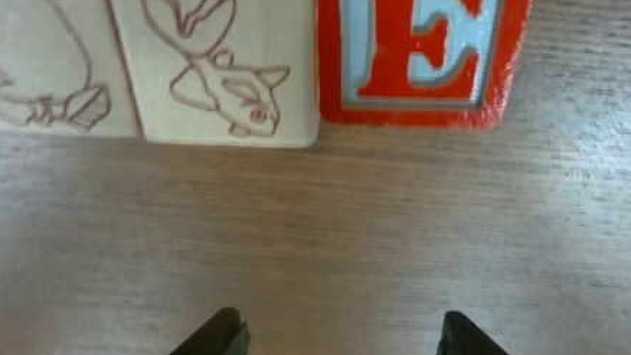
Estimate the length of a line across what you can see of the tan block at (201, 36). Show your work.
True size ~ 2.9 cm
Edge pixels: (122, 37), (313, 36)
Size in the image = sqrt((313 - 122)**2 + (37 - 36)**2) = 191 px
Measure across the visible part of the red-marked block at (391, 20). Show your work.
True size ~ 3.0 cm
Edge pixels: (318, 10), (520, 39)
Size in the image = sqrt((520 - 318)**2 + (39 - 10)**2) = 204 px
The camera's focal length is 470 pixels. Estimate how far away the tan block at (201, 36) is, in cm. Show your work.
Distance = focal length * true size / size in the image = 470 * 2.9 / 191 = 7.1 cm
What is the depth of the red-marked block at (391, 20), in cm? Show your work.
Distance = focal length * true size / size in the image = 470 * 3.0 / 204 = 6.9 cm
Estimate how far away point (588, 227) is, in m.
0.13
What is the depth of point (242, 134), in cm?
7.9
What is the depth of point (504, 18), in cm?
6.6
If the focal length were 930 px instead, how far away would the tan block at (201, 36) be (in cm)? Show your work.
Distance = focal length * true size / size in the image = 930 * 2.9 / 191 = 14.1 cm
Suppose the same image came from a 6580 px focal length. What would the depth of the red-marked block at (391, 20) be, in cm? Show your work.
Distance = focal length * true size / size in the image = 6580 * 3.0 / 204 = 96.8 cm
